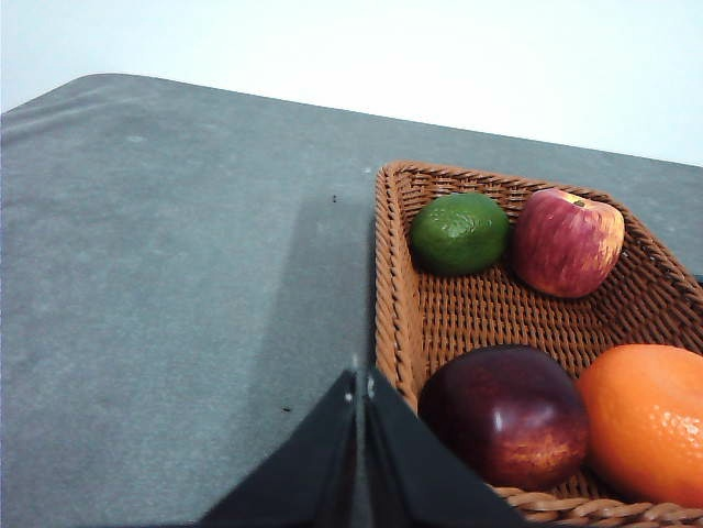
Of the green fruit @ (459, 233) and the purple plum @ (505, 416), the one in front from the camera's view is the purple plum.
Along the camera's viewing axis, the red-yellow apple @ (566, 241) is 32.7 centimetres out.
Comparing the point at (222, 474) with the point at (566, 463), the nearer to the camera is the point at (566, 463).
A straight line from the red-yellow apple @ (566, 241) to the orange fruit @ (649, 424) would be 14.8 centimetres long.
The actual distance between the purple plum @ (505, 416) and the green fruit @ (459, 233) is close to 16.3 centimetres.
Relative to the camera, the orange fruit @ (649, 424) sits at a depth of 20.2 centimetres.
